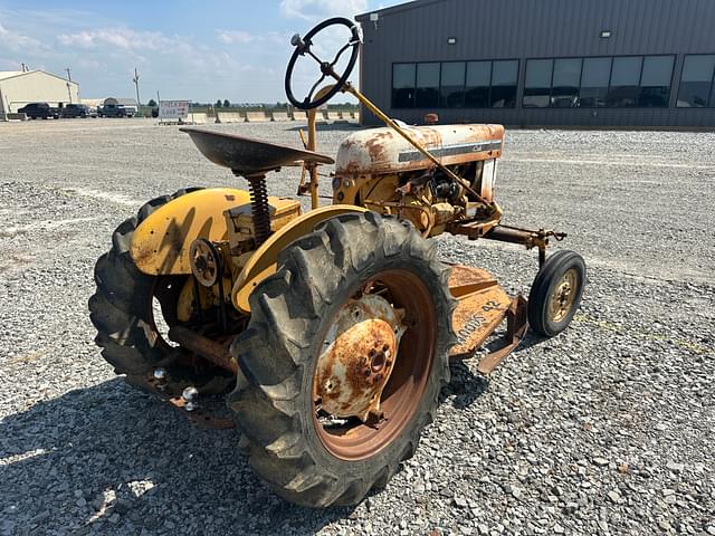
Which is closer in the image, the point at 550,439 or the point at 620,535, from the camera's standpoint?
the point at 620,535

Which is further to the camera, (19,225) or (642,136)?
(642,136)

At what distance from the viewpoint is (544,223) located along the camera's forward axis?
7.89 meters

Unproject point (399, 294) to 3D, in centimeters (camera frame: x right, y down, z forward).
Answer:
(22, 14, 268)

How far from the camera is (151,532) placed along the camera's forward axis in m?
2.30

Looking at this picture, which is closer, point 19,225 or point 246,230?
point 246,230

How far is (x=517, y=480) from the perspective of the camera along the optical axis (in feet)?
8.61

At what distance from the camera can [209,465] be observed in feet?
8.89

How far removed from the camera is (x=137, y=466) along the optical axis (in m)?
2.71

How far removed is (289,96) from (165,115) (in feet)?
121

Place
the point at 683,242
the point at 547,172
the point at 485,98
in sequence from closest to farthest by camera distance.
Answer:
the point at 683,242 → the point at 547,172 → the point at 485,98

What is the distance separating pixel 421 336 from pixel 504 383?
109cm

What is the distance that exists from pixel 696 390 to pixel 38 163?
690 inches

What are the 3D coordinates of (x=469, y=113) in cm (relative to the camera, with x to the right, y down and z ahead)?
(528, -728, 2377)

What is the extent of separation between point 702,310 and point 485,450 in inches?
121

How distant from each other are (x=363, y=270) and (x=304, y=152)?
637 mm

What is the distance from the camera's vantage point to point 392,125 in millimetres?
3598

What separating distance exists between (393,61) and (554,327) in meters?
23.2

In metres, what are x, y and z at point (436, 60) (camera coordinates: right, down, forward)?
(3.75, -9.87, 24.06)

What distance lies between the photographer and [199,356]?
2969 millimetres

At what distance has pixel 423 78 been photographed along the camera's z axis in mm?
24516

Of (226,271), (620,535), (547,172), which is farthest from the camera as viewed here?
(547,172)

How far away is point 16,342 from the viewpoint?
4.14 meters
